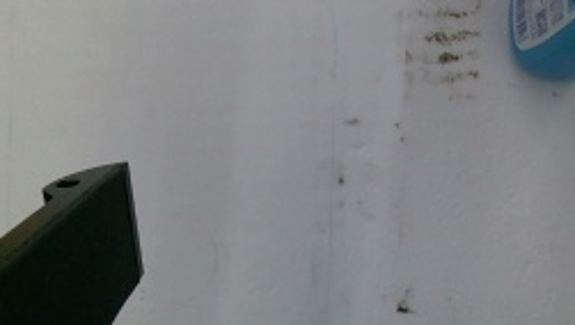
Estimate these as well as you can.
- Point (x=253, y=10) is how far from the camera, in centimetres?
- It's about 27.2 centimetres away.
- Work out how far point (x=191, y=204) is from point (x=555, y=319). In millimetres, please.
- About 204 millimetres, straight-line.
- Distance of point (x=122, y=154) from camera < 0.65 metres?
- Yep
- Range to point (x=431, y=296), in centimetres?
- Maybe 25.8 centimetres.
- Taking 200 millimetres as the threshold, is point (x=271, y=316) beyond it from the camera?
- Yep
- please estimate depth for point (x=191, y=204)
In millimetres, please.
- The camera is 275 millimetres from point (x=191, y=204).
